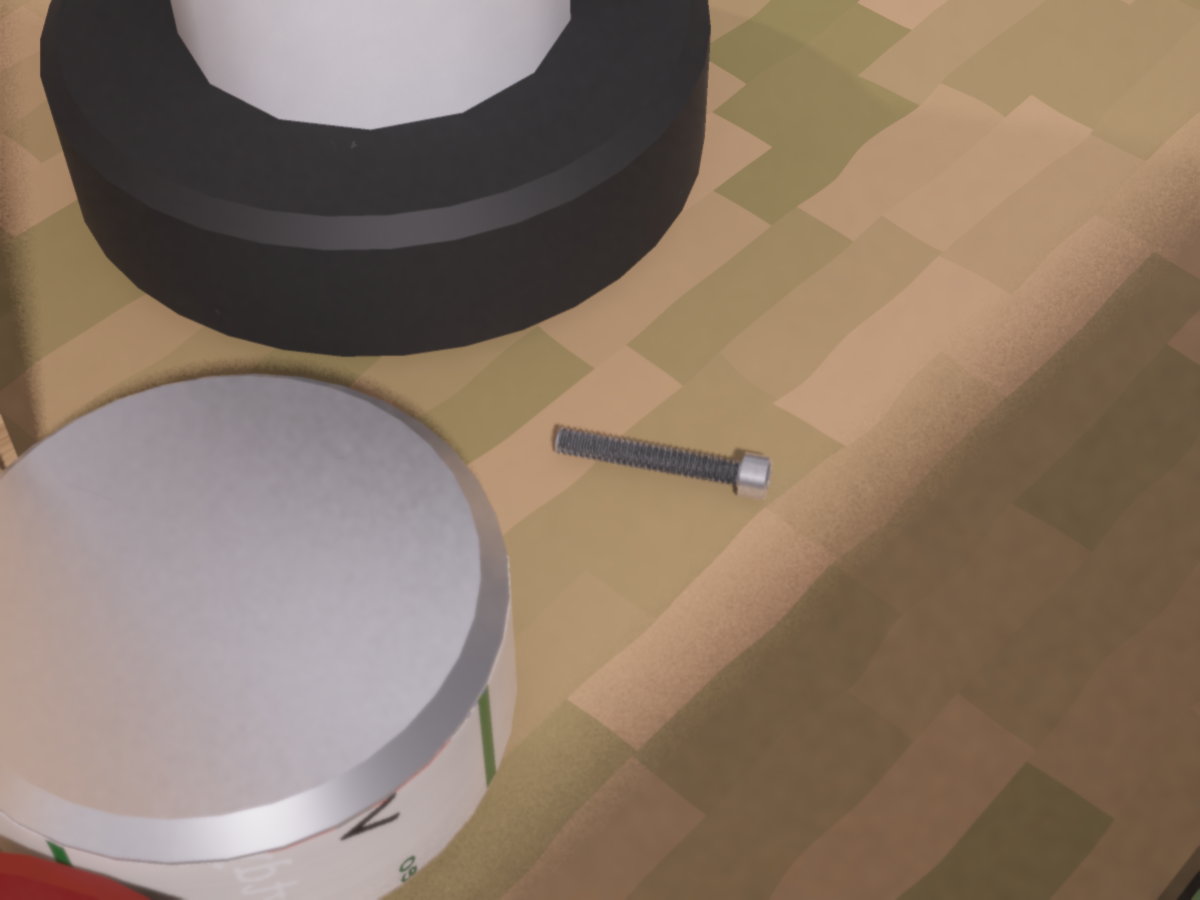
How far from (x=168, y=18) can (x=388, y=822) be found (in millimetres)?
170

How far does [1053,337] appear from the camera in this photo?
1.100ft

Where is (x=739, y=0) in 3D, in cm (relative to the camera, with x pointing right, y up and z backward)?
(3.1, 10.0, -40.0)

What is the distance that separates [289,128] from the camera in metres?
0.32

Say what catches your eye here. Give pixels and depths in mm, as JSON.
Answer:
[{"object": "can", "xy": [249, 643], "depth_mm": 251}]

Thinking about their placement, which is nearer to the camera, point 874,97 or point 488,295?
point 488,295

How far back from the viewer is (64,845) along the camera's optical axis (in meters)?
0.24

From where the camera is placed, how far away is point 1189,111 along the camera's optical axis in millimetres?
376

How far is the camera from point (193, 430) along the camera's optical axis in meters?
0.28

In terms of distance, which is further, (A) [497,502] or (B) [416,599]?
(A) [497,502]

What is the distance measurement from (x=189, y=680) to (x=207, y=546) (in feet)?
0.07

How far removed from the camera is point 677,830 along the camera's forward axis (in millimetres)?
272

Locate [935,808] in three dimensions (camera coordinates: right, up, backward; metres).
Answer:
(0.051, -0.054, -0.274)

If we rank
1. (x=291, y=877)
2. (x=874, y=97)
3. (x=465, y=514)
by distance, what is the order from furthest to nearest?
(x=874, y=97), (x=465, y=514), (x=291, y=877)

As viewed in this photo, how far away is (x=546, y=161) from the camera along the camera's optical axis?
31.4 cm

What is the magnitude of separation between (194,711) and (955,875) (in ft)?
0.37

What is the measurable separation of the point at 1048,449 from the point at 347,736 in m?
0.14

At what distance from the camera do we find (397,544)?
0.26 m
